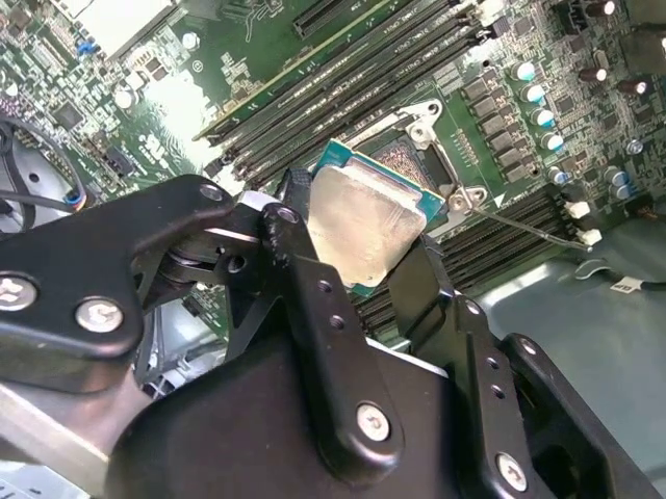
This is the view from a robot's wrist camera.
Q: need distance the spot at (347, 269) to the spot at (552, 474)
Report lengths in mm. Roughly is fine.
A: 87
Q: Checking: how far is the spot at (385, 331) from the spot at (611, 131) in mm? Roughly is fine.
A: 171
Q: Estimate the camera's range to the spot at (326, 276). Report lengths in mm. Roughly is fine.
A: 90
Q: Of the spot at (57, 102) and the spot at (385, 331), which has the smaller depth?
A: spot at (57, 102)
